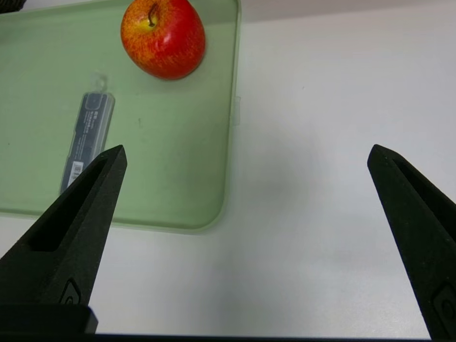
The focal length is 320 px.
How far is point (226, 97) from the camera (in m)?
0.329
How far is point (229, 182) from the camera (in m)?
0.310
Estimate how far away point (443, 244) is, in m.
0.071
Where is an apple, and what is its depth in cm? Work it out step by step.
Location: (163, 33)
Endpoints: (121, 35), (204, 35)
Apparent size = 204 - 121 = 83 px
True size: about 8.0 cm
Distance from the camera = focal length * true size / apparent size = 320 * 8.0 / 83 = 30.8 cm
